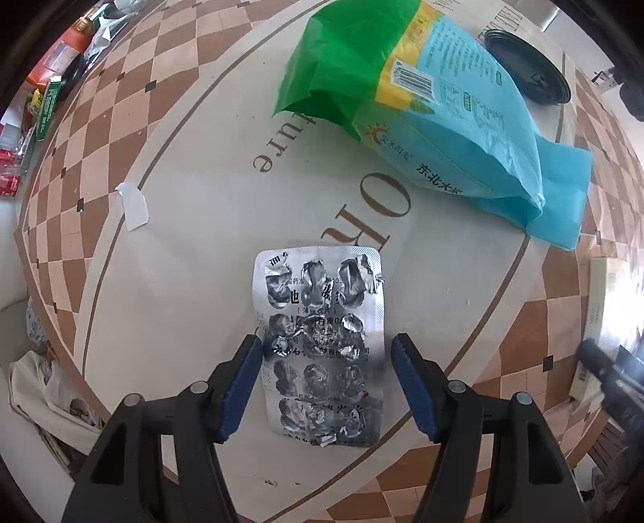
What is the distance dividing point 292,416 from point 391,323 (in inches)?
3.10

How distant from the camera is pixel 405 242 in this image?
0.13 meters

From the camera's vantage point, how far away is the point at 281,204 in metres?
0.13

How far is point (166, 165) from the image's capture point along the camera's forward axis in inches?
5.33

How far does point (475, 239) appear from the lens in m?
0.12

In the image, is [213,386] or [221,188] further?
[221,188]

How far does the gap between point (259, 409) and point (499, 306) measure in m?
0.16

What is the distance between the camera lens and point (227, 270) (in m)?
0.14

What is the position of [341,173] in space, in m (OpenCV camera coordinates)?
(0.009, -0.056, 0.130)

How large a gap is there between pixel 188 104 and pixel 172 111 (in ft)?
0.05

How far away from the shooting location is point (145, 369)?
0.463 feet

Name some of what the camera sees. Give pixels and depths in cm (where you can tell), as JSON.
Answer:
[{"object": "used silver blister pack", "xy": [318, 306], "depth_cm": 12.4}, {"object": "white paper scrap", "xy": [133, 205], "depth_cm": 13.8}, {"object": "round table", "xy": [181, 282], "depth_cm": 13.7}, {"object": "black round lid", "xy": [523, 68]}]

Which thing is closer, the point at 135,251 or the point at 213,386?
the point at 213,386

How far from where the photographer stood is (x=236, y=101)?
13.1 cm

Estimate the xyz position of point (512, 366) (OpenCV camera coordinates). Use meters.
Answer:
(0.127, 0.062, 0.122)

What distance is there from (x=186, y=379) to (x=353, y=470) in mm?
130

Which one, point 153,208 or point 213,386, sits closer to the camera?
point 213,386

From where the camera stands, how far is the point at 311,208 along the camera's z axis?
0.13 metres
